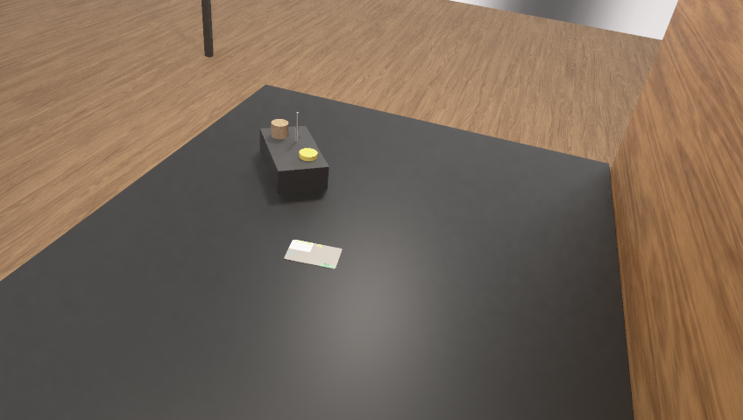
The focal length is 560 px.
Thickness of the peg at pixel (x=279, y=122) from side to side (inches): 1.3 inches
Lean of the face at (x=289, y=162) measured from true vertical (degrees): 90 deg
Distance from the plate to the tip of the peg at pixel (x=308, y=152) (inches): 0.4 inches
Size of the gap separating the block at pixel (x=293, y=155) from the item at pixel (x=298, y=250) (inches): 5.6 inches
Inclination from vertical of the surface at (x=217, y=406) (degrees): 90 deg
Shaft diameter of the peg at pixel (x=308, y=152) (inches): 1.4 inches
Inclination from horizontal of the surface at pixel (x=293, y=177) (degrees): 90 deg
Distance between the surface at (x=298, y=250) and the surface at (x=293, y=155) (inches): 9.3 inches
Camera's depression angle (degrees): 34 deg
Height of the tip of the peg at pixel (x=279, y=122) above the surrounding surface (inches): 1.1 inches
